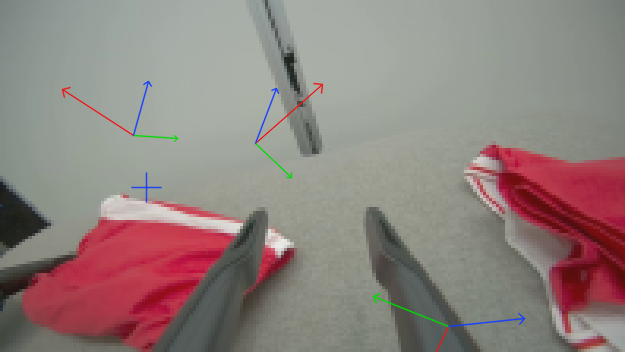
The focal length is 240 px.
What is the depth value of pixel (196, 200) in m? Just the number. 0.354
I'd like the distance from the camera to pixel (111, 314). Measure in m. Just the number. 0.168
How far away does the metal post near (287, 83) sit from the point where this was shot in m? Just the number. 0.589
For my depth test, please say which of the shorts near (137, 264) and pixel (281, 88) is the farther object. pixel (281, 88)
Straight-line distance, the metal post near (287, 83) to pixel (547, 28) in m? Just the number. 0.587
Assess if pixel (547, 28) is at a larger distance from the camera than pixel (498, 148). yes
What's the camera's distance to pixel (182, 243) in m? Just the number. 0.221
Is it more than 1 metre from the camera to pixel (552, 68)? no
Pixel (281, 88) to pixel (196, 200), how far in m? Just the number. 0.370
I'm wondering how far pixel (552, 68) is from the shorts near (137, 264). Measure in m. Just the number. 0.862
